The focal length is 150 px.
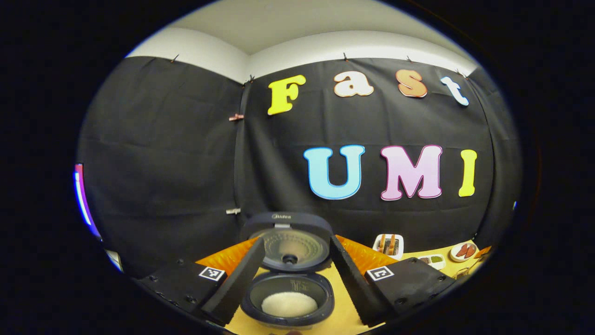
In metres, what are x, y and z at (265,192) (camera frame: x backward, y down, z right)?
(-0.956, 0.168, -0.214)

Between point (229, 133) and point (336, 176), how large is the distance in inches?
31.35

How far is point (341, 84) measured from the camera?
0.763 metres

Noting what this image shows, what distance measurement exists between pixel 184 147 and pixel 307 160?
0.738 metres

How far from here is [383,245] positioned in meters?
0.418

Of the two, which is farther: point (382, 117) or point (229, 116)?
point (229, 116)

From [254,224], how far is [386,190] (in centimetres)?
68.1

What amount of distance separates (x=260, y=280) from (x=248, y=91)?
4.561 feet

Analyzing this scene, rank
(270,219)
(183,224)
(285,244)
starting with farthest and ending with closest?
1. (183,224)
2. (285,244)
3. (270,219)

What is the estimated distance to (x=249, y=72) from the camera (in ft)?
3.599

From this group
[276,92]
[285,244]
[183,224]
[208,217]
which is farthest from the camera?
[276,92]

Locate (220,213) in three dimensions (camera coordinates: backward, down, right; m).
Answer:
(-0.849, 0.324, -0.511)

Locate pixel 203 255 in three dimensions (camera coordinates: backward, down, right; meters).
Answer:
(-0.648, 0.614, -0.602)

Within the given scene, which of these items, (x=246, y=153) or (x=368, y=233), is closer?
(x=368, y=233)

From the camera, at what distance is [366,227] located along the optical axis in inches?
27.67

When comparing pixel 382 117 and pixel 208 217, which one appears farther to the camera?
pixel 208 217

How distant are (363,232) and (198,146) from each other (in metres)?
1.125

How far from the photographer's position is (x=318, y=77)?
0.827 m

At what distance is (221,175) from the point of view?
88.9 cm

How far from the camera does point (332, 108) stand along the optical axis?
0.797 m

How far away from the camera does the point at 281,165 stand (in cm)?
91.6

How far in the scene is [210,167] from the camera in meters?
0.820

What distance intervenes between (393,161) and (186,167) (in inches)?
44.75
